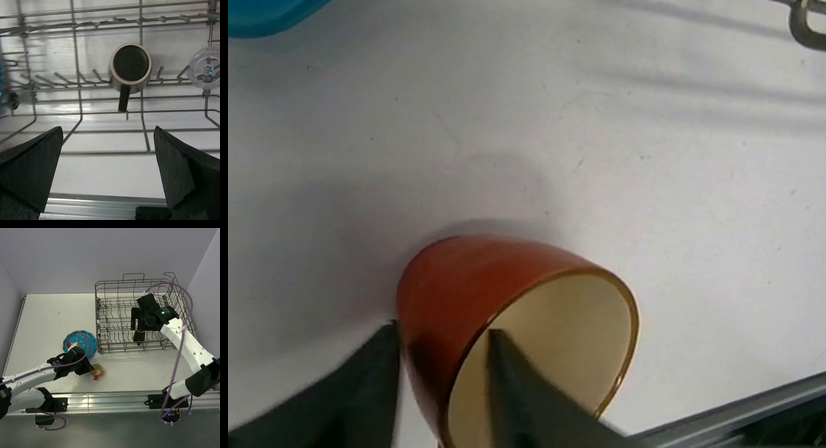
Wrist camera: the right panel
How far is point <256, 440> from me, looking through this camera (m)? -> 0.071 meters.
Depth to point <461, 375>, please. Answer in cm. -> 13.3 centimeters.
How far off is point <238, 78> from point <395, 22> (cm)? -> 4.2 centimeters.
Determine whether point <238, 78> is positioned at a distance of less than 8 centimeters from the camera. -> No.
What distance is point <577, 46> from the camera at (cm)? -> 18.6 centimeters.
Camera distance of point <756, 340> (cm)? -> 35.1 centimeters.
